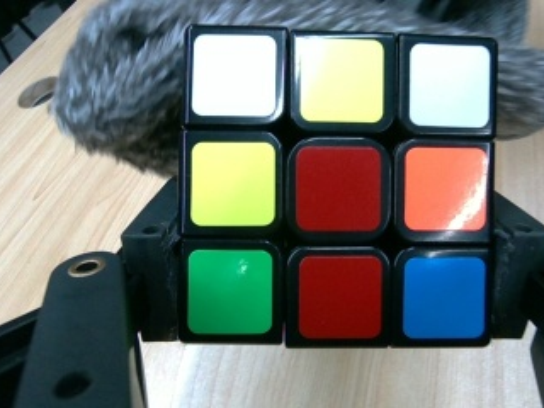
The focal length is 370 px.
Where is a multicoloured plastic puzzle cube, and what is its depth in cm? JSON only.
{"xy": [337, 140], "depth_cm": 7.4}
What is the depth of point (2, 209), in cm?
29.1
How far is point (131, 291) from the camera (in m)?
0.07
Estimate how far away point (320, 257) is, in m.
0.08
